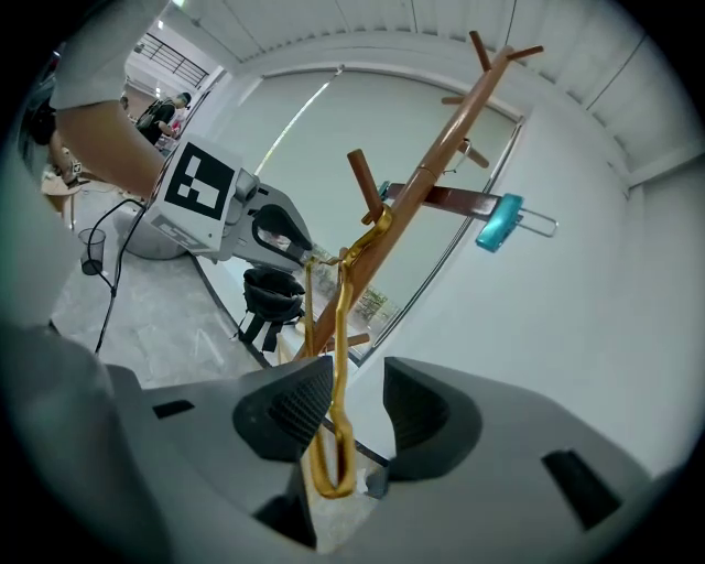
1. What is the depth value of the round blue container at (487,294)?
I don't see any round blue container in this image.
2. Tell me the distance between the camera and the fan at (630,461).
There isn't a fan in this view.
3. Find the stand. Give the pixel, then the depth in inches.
(431,165), 7.0 inches
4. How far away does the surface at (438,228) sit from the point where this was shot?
34.8 inches from the camera.
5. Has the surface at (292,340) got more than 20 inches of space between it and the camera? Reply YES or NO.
YES
